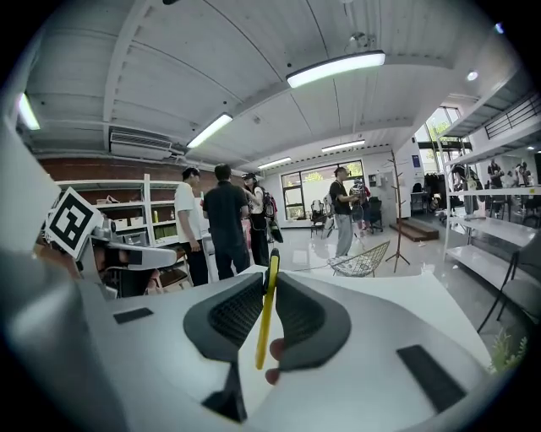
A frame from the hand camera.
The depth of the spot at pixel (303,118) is 2.41 m.
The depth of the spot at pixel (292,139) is 3.36 m.
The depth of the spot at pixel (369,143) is 3.49 m.
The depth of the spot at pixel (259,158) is 4.10 m.
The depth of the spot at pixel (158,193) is 2.66 m.
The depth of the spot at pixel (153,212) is 2.17 m.
